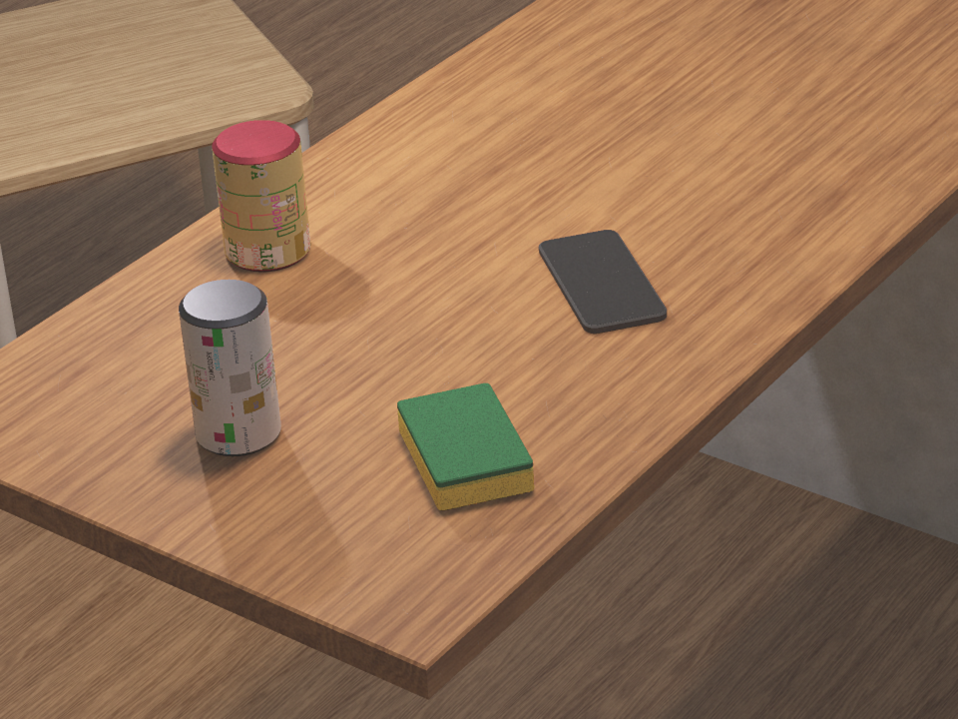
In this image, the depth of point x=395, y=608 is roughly 1.79 m.
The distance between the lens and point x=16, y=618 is 2.93 m.
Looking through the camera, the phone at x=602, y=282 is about 2.12 m away.
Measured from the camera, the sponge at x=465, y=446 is 1.90 m away.
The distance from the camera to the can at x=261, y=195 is 2.13 m.
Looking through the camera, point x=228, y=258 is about 2.19 m away.
